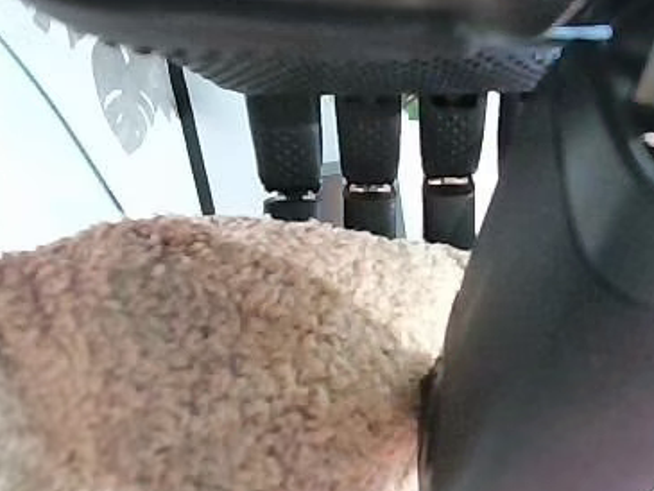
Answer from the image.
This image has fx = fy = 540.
Could you check if the spot at pixel column 482, row 267 is closer to the camera than 10 centimetres? Yes or no?
Answer:
yes
Less than 8 centimetres between the lens and the spot at pixel column 310, row 343? Yes or no?
Answer:
no
How far is the spot at pixel column 142, row 273 located from the spot at pixel column 495, row 224 in cm? Answer in a sentence.
Answer:
My estimate is 6.6 centimetres.
Compared with the spot at pixel column 142, row 273, is the spot at pixel column 515, row 303 farther from the camera? Yes or no?
Answer:
no
depth of the spot at pixel column 432, row 430
(in cm) Answer in a sentence.
Answer:
I'd estimate 9.0 centimetres.
